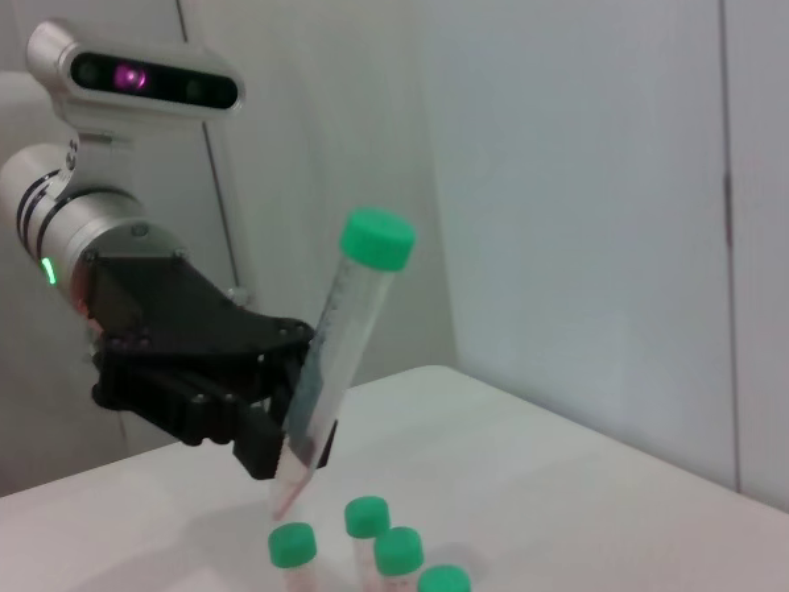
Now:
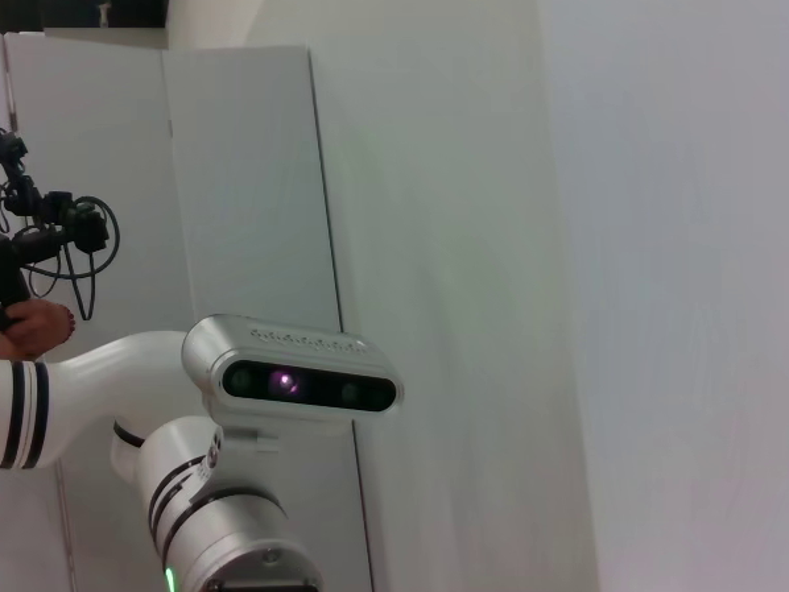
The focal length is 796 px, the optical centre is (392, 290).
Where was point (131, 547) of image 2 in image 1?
[11, 368]
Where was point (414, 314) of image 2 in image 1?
[279, 115]
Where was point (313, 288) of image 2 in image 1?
hidden
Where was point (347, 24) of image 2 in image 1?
out of view
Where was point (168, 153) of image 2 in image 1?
out of view
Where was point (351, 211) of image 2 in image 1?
[203, 9]
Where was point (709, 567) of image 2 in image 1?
[541, 298]
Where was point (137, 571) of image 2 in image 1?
[22, 390]
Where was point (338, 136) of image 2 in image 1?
out of view
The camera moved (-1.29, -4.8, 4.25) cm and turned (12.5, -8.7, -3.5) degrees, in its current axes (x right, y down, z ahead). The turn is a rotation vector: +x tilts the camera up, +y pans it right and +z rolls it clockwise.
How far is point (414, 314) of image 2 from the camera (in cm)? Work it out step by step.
Same point in image 1: (279, 115)
Lens distortion: small
Corrected for the turn = (279, 115) rotated by (-12.5, 8.7, 3.5) degrees = (408, 290)
Shift in y = 290 - 314 = -24 px
Pixels from centre = 290 - 290 = 0 px
Depth = (focal length * move down - pixels from centre * move ahead) / shift = (796 * (-4.8) - 0 * 4.25) / (-24) = (-3820.8 - 0) / (-24) = -3820.8 / (-24) = 159.2 cm
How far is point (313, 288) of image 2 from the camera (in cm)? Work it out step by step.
Same point in image 1: hidden, so can't triangulate
Depth by eye ≈ 202.1 cm
